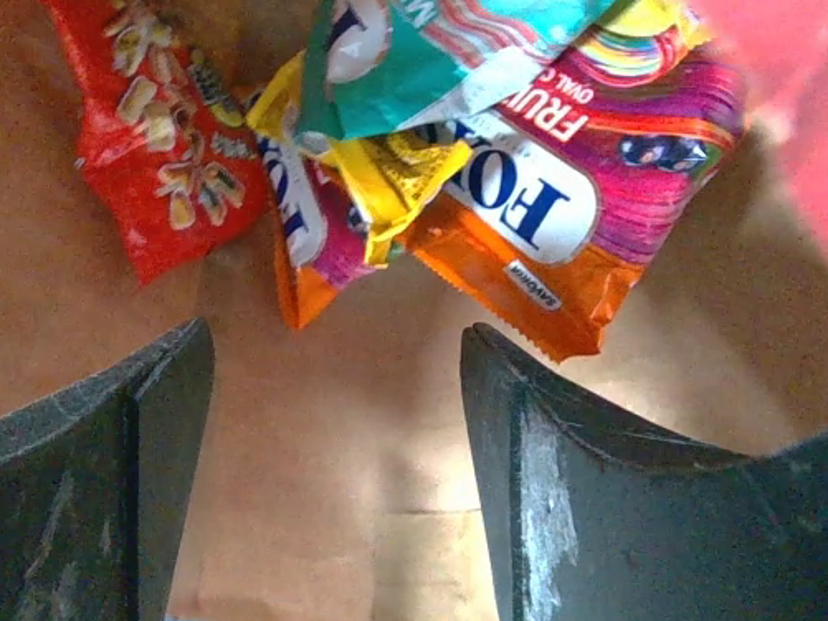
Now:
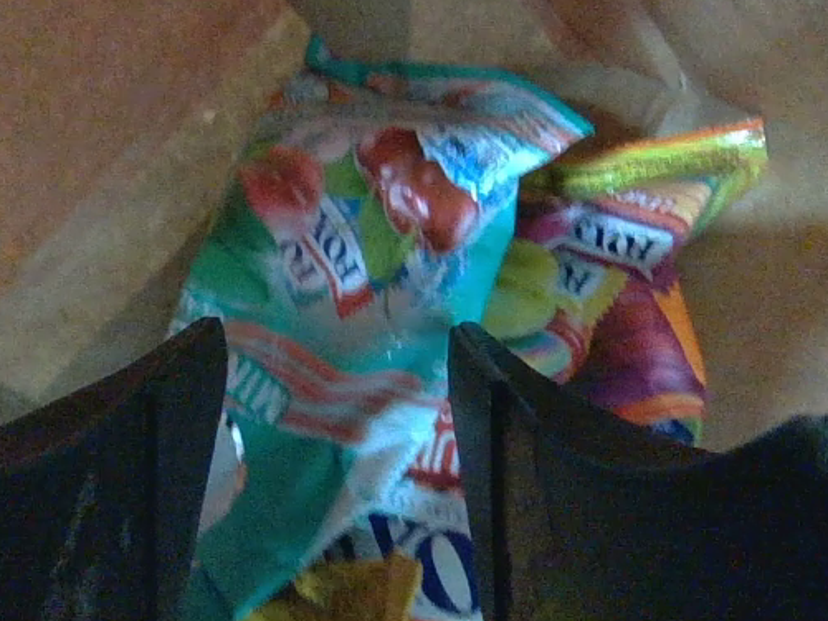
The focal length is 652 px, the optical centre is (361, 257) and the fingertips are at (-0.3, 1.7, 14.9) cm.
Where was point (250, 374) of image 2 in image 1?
out of view
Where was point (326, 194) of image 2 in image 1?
out of view
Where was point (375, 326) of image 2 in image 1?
out of view
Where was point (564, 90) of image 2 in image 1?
out of view
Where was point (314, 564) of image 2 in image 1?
[406, 131]
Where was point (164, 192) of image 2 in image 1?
out of view
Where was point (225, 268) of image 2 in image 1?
out of view
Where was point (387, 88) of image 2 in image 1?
out of view
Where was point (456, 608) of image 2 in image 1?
[483, 203]
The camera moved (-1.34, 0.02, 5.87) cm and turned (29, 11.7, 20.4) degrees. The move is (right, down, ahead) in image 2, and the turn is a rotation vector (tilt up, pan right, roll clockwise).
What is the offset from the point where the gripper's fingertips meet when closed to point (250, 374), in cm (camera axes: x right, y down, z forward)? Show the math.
Same point in image 1: out of view, so can't triangulate
Depth ≈ 19.0 cm
Right of the camera = (x − centre x) × depth / focal length = (250 − 361) × 19.0 / 652 = -3.2 cm
Down from the camera = (y − centre y) × depth / focal length = (374 − 257) × 19.0 / 652 = 3.4 cm
From the fingertips = (right, down, depth) − fingertips = (-3.2, 3.4, 19.0) − (-0.3, 1.7, 14.9) = (-2.9, 1.7, 4.1) cm
If I closed now, would that point be between the fingertips? no
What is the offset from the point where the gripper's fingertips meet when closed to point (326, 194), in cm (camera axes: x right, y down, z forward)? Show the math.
Same point in image 1: out of view, so can't triangulate
Depth ≈ 18.9 cm
Right of the camera = (x − centre x) × depth / focal length = (326 − 361) × 18.9 / 652 = -1.0 cm
Down from the camera = (y − centre y) × depth / focal length = (194 − 257) × 18.9 / 652 = -1.8 cm
From the fingertips = (right, down, depth) − fingertips = (-1.0, -1.8, 18.9) − (-0.3, 1.7, 14.9) = (-0.7, -3.5, 4.0) cm
If I closed now, would that point be between the fingertips? no
